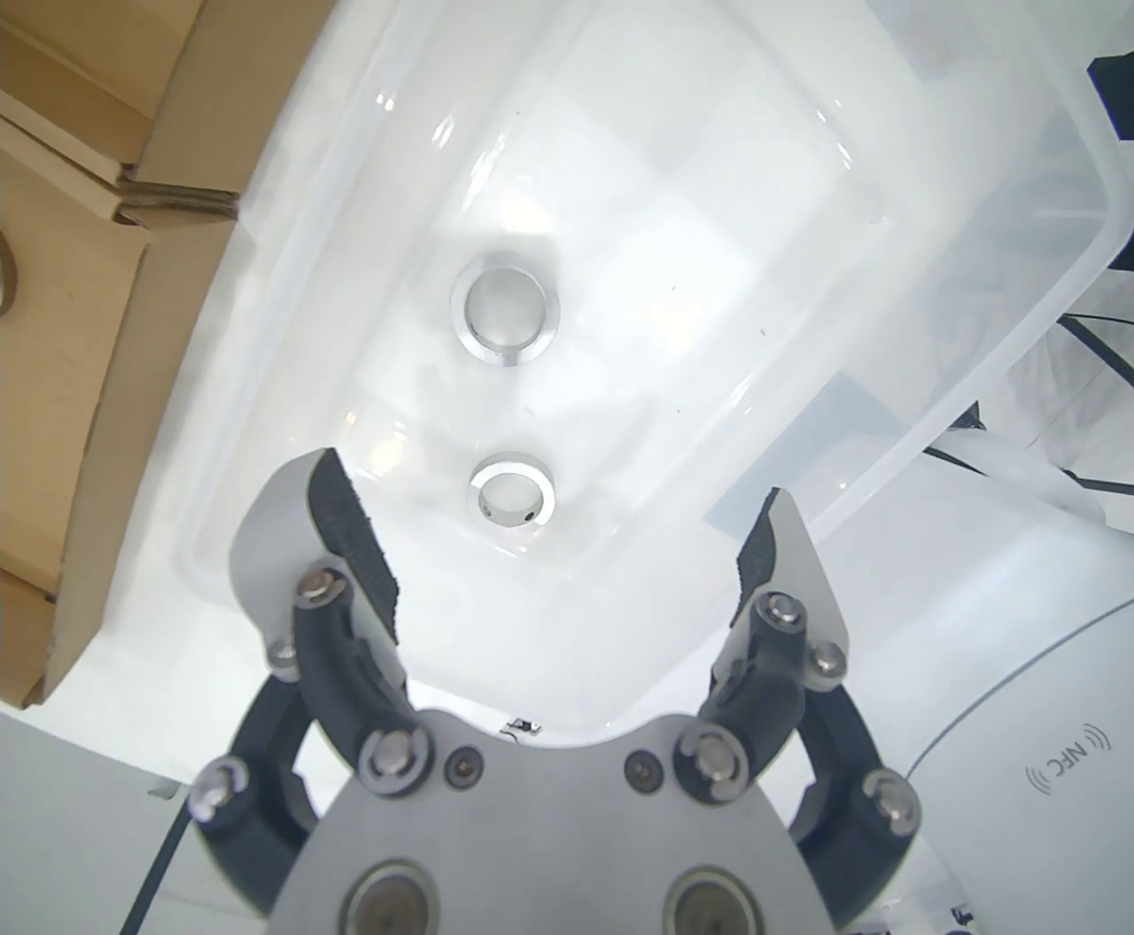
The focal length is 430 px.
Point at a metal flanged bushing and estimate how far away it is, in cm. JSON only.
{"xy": [529, 511], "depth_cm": 24.0}
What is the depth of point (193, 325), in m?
0.192
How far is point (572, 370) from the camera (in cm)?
21.6
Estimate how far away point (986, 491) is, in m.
0.232
